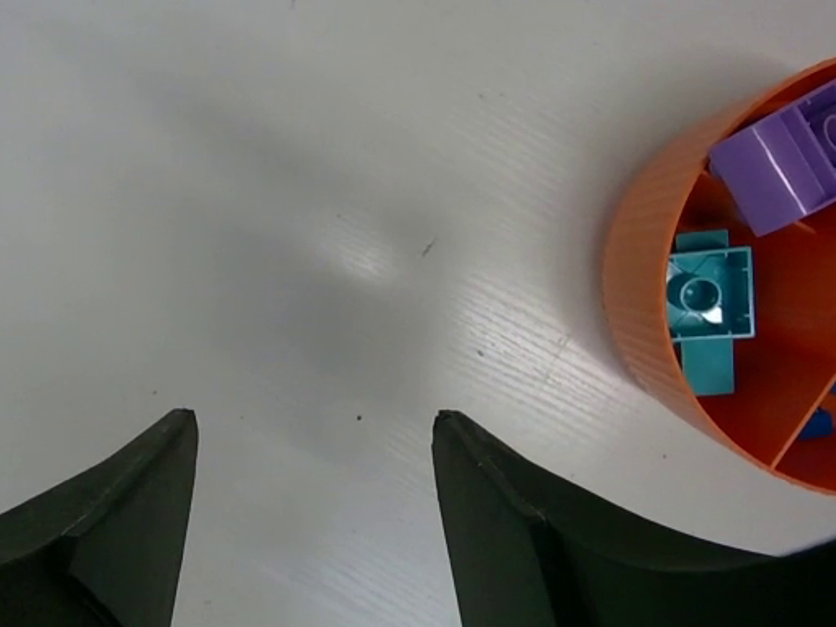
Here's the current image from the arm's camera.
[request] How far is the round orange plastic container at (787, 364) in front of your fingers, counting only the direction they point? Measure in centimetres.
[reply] 5.7
